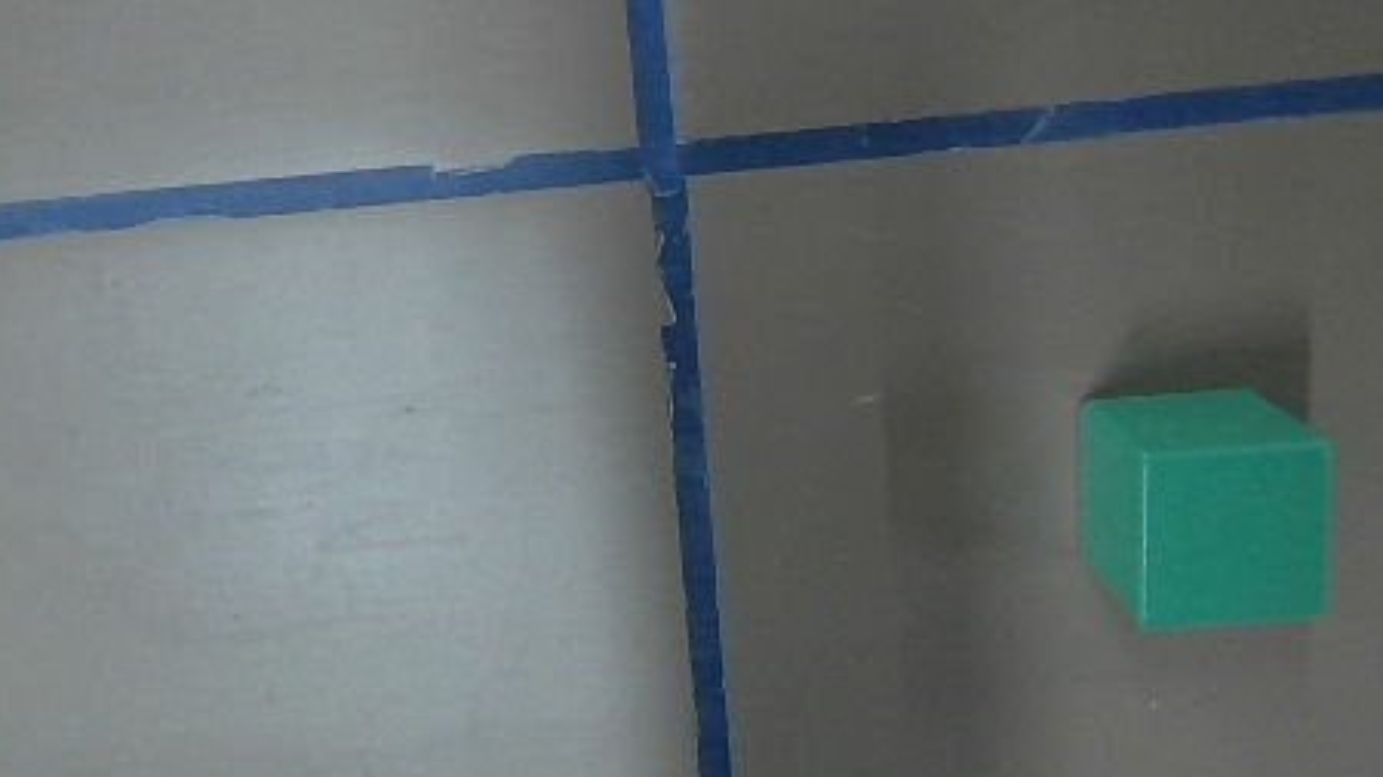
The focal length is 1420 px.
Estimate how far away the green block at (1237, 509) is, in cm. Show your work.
Physical size ≈ 6.3 cm
Edges: (1083, 509), (1329, 509)
Apparent size = 1329 − 1083 = 246 px
Distance = focal length × physical size / apparent size = 1420 × 6.3 / 246 = 36.4 cm
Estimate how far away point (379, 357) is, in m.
0.403
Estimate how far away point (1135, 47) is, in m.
0.384
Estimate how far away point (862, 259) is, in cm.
39.8
